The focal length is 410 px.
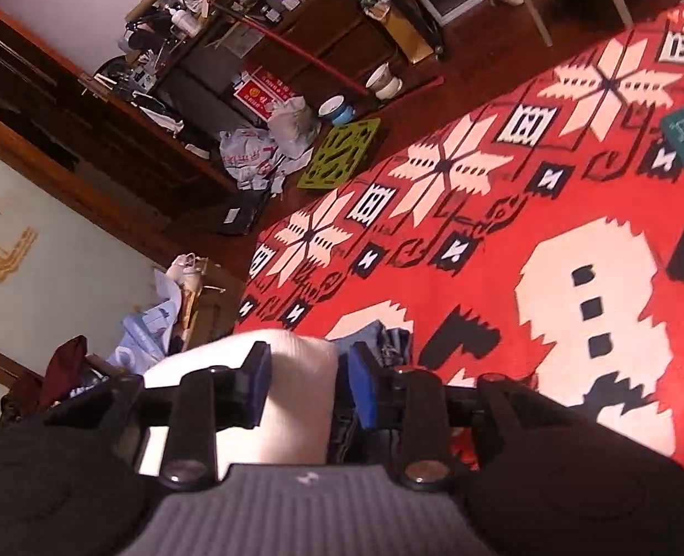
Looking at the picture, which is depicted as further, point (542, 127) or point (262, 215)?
point (262, 215)

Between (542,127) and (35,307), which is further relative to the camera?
(35,307)

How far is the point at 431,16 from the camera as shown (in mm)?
1438

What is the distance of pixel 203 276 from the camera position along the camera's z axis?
4.146 ft

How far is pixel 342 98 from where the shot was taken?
61.88 inches

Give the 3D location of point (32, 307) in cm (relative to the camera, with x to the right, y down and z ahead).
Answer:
(-104.7, 11.8, 110.4)

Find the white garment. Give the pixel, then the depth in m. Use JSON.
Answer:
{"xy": [301, 374], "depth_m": 0.147}

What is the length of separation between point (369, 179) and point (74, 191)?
1.45 meters

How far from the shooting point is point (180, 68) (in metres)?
1.84

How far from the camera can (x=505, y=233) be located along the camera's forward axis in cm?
20.3

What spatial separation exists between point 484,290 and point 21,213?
5.149 ft

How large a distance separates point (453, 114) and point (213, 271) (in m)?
0.93

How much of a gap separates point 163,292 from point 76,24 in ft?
5.49

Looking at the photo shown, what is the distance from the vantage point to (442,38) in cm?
142.0

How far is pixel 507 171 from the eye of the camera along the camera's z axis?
22.2cm

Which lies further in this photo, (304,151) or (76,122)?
(76,122)

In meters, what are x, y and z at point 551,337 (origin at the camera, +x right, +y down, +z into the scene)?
(0.090, 0.027, 0.159)

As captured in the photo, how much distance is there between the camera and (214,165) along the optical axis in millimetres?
1888
